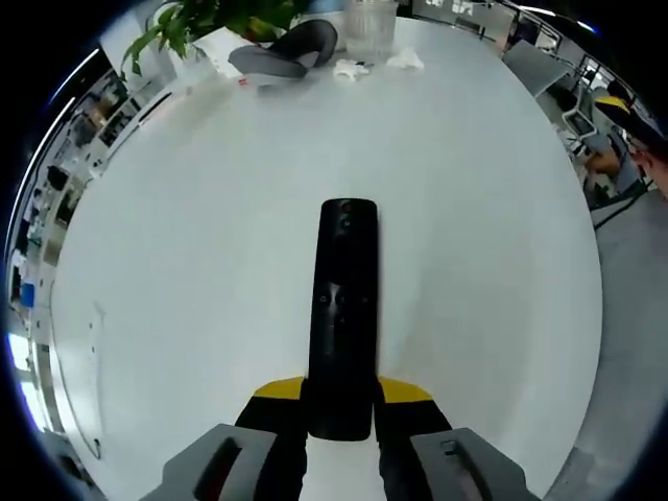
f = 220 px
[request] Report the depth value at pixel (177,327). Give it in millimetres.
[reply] 139 millimetres from the camera.
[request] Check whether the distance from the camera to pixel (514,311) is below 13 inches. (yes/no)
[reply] Yes.
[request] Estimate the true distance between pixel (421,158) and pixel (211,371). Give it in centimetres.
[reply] About 24.4 centimetres, straight-line.
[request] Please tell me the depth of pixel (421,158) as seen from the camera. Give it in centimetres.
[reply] Estimated at 16.9 centimetres.
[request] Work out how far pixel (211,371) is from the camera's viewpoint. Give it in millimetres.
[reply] It's roughly 129 millimetres from the lens.
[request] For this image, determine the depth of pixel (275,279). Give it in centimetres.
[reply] Approximately 14.6 centimetres.
